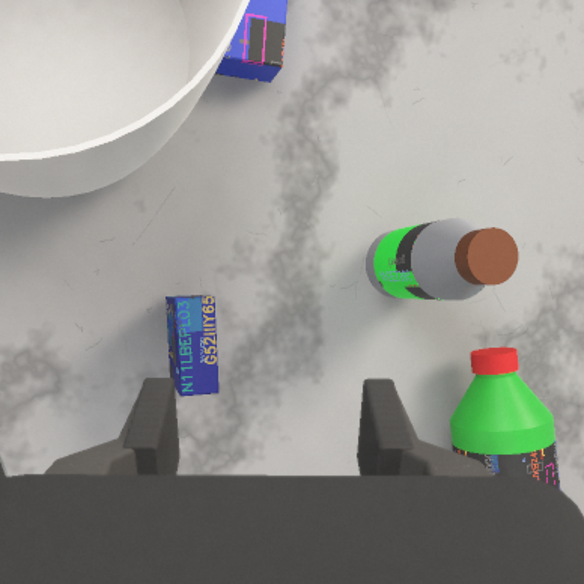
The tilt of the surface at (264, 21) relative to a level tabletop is 0°.
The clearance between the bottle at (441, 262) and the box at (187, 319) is 11.7 cm.
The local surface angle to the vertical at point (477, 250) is 89°.
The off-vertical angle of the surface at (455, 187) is 90°.
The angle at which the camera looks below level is 74°.
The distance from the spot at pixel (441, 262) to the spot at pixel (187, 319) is 14.3 cm.
